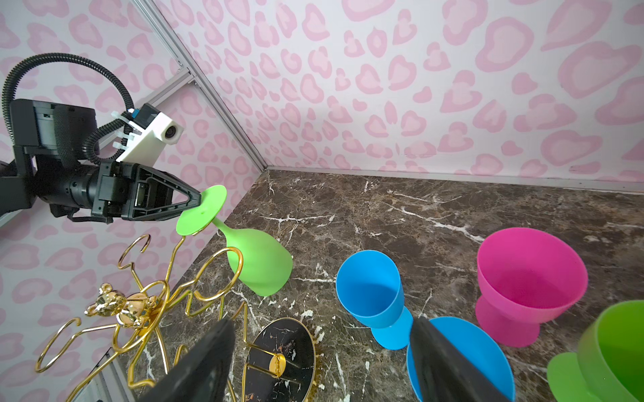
vector from the fingertips to the pink cup, camera axes (x right, y down, z forward), in m?
(0.256, 0.030, 0.174)

